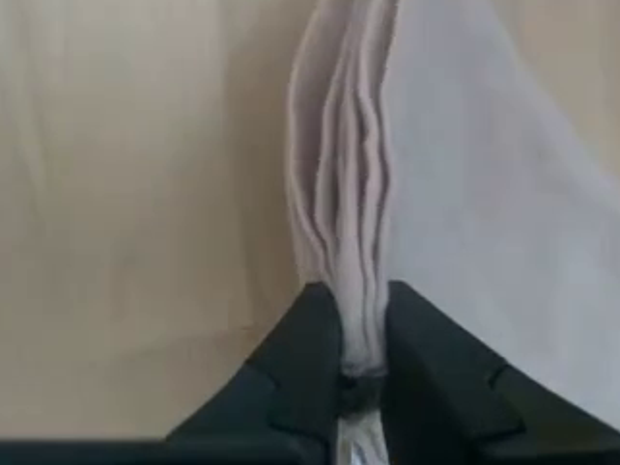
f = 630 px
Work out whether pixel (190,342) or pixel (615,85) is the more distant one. From the camera's viewpoint, the farther of pixel (190,342) and pixel (615,85) is pixel (615,85).
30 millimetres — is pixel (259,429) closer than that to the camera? no
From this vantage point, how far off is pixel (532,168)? The distance from the camera to pixel (532,168) is 197 millimetres.
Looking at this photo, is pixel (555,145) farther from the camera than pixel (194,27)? yes
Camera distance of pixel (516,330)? Pixel (516,330) has a depth from the camera of 203 millimetres.
